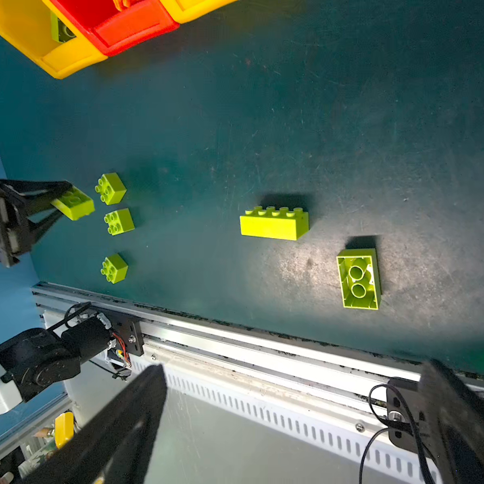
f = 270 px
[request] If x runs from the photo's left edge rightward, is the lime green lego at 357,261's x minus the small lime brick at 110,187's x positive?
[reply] yes
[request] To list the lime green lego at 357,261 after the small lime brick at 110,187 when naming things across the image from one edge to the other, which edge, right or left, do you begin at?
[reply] left
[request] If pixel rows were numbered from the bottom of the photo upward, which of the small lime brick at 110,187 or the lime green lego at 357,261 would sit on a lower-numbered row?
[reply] the lime green lego
